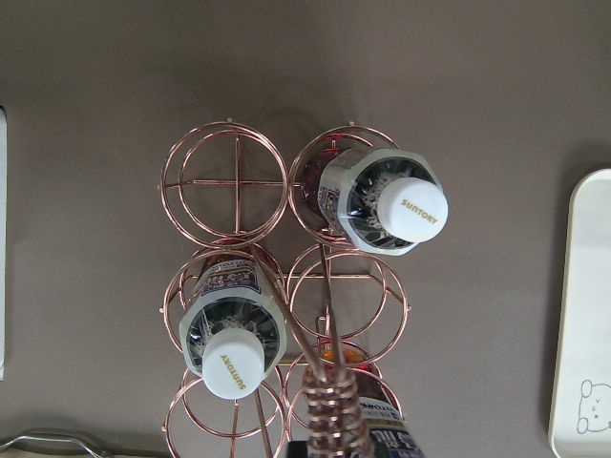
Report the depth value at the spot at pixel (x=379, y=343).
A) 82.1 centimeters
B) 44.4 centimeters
B
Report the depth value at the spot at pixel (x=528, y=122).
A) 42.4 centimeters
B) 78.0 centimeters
A
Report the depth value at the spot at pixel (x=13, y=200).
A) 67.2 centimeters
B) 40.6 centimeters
B
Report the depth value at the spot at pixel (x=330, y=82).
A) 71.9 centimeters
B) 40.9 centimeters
B
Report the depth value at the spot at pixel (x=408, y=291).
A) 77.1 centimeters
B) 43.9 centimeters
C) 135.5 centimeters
B
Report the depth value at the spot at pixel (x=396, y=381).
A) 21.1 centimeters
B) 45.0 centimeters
B
